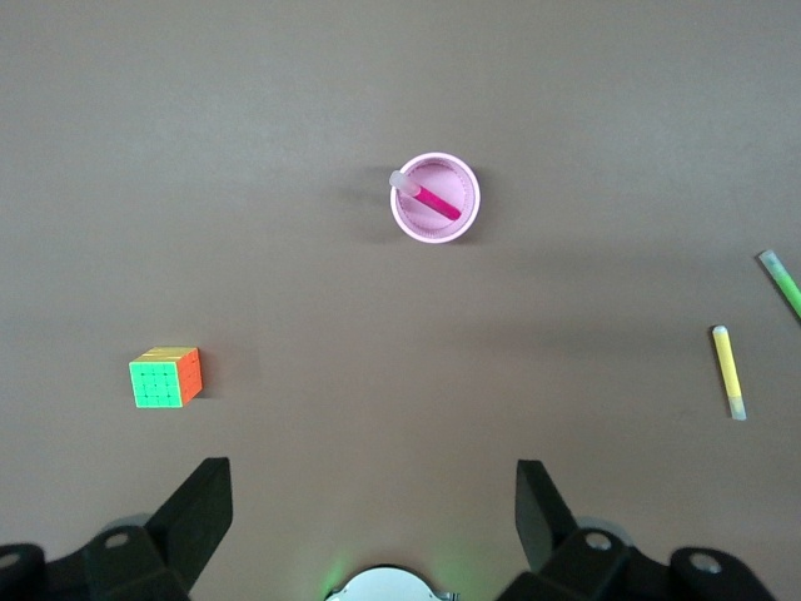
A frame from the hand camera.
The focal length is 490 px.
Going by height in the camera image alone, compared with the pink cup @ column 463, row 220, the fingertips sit lower.
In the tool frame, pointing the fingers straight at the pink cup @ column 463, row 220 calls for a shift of 2.9 in right and 4.7 in up.
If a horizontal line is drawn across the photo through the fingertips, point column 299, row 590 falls below it.
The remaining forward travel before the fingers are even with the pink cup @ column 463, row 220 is 14.2 in.
